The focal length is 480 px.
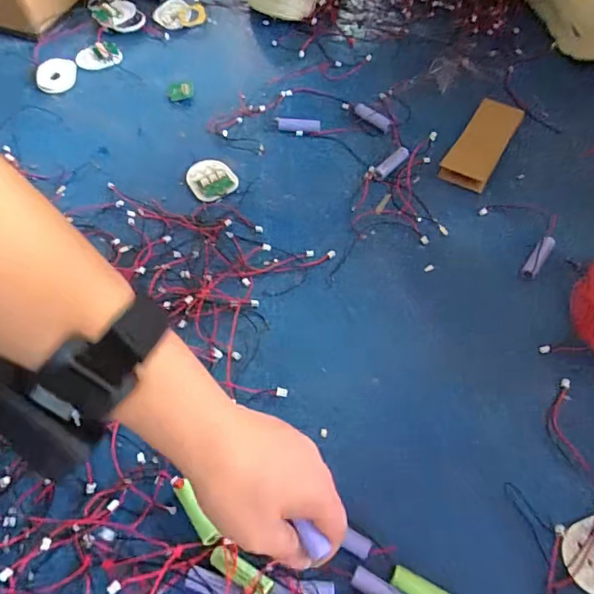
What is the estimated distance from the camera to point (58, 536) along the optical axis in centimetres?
35.1

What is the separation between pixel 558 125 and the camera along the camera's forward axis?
1.850 ft

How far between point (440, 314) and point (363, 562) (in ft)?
0.737

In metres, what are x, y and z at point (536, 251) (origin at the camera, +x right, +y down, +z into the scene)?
(0.235, -0.045, 0.467)

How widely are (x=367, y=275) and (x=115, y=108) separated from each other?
1.316 feet

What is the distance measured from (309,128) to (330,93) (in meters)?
0.066

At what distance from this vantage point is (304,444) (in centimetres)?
27.3

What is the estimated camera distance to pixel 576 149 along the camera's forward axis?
548 millimetres

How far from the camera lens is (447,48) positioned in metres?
0.633

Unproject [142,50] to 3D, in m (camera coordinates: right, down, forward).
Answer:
(-0.212, -0.339, 0.659)

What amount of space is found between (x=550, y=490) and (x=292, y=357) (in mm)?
226

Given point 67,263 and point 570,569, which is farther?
point 570,569

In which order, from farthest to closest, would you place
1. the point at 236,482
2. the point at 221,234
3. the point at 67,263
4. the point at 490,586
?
the point at 221,234 → the point at 490,586 → the point at 236,482 → the point at 67,263

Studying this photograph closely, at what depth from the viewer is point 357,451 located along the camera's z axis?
383 mm

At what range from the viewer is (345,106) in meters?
0.578

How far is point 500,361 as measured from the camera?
0.425 metres

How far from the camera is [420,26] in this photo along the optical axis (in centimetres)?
66.4

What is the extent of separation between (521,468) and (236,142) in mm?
440

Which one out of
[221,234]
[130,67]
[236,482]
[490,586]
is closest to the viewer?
[236,482]

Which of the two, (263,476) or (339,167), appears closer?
(263,476)

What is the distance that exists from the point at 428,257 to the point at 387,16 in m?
0.403

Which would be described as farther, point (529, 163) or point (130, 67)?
point (130, 67)

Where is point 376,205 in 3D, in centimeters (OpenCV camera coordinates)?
(8.5, -9.7, 50.8)
